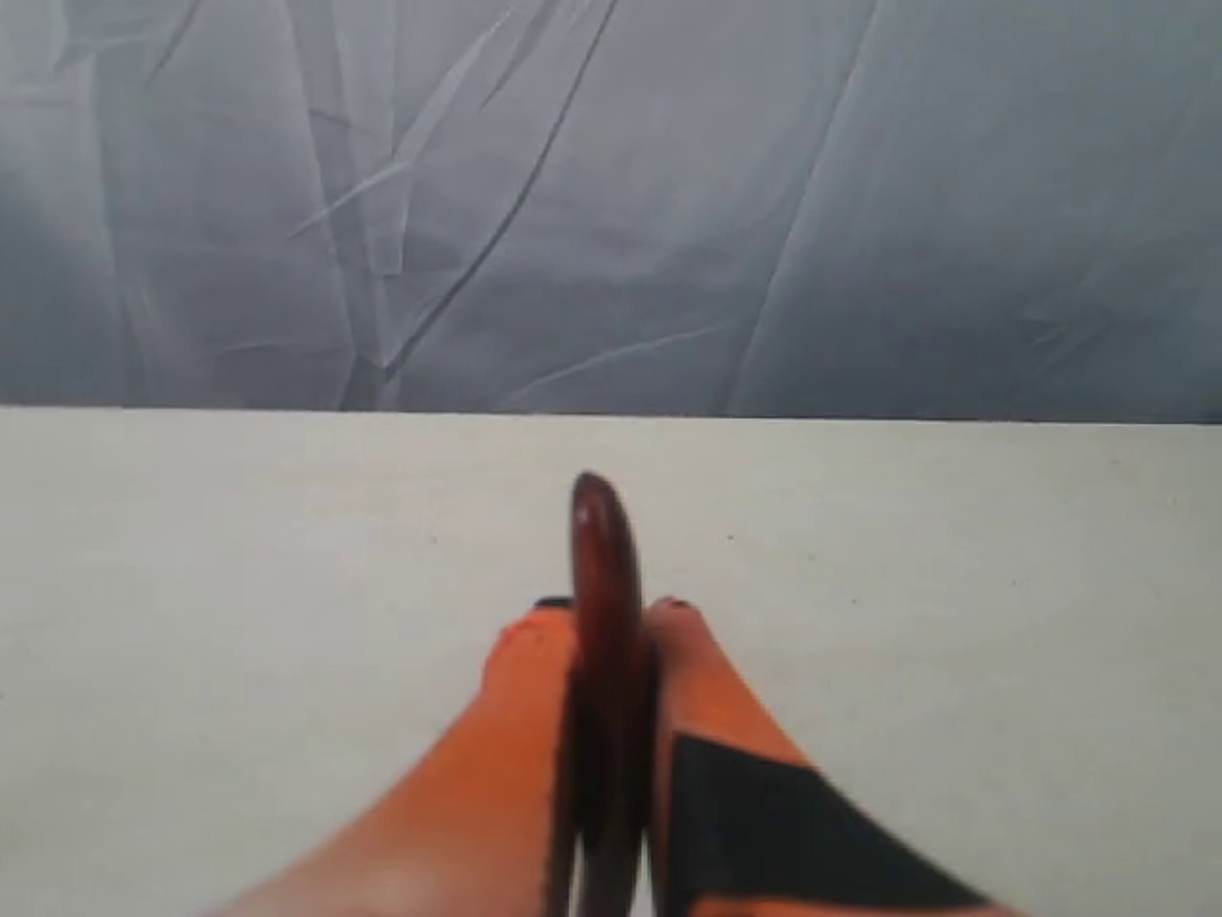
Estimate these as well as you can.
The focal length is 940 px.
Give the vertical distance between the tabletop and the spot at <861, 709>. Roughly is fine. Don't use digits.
Zero millimetres.
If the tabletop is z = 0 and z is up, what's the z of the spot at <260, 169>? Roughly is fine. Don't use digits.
Fifty-eight millimetres.
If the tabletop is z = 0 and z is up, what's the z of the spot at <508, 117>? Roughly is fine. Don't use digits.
One hundred six millimetres.
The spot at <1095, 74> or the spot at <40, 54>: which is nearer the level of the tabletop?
The spot at <40, 54>.
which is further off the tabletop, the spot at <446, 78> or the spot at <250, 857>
The spot at <446, 78>.
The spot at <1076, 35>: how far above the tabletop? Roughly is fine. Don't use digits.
Two hundred three millimetres.
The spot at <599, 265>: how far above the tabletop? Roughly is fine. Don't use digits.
Twenty-one millimetres.
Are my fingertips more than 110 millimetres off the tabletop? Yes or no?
Yes.
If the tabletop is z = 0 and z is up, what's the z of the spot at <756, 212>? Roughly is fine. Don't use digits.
Seventy millimetres.
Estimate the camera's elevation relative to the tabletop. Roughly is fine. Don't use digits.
Two hundred ninety-six millimetres.
